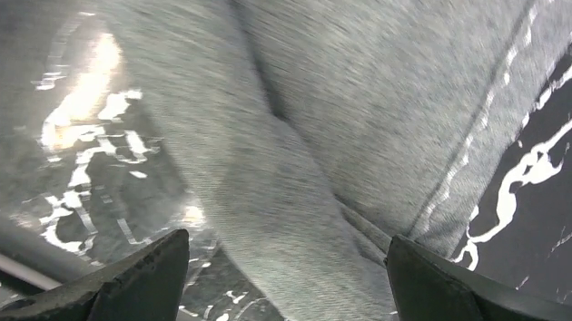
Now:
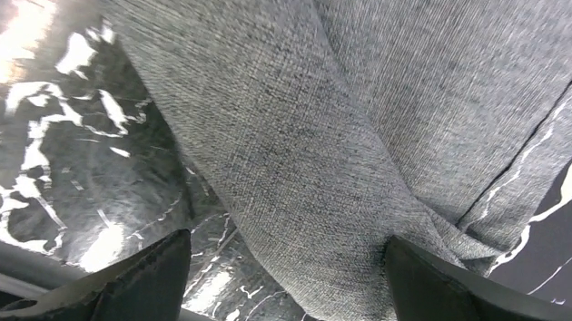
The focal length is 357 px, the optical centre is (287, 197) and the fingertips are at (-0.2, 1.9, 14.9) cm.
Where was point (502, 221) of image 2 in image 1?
[441, 234]
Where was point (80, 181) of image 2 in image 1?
[110, 196]
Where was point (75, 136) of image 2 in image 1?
[110, 162]
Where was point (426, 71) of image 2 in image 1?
[356, 110]
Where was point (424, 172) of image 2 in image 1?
[367, 190]
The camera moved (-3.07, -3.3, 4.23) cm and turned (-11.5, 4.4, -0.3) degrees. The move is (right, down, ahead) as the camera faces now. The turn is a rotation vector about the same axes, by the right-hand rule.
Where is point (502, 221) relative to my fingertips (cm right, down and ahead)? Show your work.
Match in image 1: (441, 234)
Lens distortion: small
Corrected for the turn = (441, 234) rotated by (11.5, -4.4, 0.3) degrees = (409, 163)
Shift in x = 409 - 502 = -93 px
Pixels from centre = 409 - 287 = 122 px
Depth = (focal length × move right - pixels from centre × move ahead) / shift = (357 × (-3.07) - 122 × 4.23) / (-93) = (-1095.99 - 516.06) / (-93) = -1612.05 / (-93) = 17.3 cm
Right of the camera = (x - centre x) × depth / focal length = (502 - 287) × 17.3 / 357 = 10.4 cm
Down from the camera = (y - centre y) × depth / focal length = (221 - 197) × 17.3 / 357 = 1.2 cm
Offset = (right, down, depth) - fingertips = (10.4, 1.2, 17.3) - (-0.2, 1.9, 14.9) = (10.6, -0.7, 2.4) cm
Between the fingers? no
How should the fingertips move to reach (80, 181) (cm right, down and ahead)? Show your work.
Match in image 1: (110, 196)
Lens distortion: small
Corrected for the turn = (110, 196) rotated by (11.5, -4.4, 0.3) degrees = (70, 121)
Shift in y = 121 - 181 = -60 px
Pixels from centre = 121 - 197 = -76 px
Depth = (focal length × move down - pixels from centre × move ahead) / shift = (357 × (-3.3) - (-76) × 4.23) / (-60) = (-1178.1 - (-321.48)) / (-60) = -856.62 / (-60) = 14.3 cm
Right of the camera = (x - centre x) × depth / focal length = (80 - 287) × 14.3 / 357 = -8.3 cm
Down from the camera = (y - centre y) × depth / focal length = (181 - 197) × 14.3 / 357 = -0.6 cm
Offset = (right, down, depth) - fingertips = (-8.3, -0.6, 14.3) - (-0.2, 1.9, 14.9) = (-8.1, -2.5, -0.6) cm
Between the fingers? no
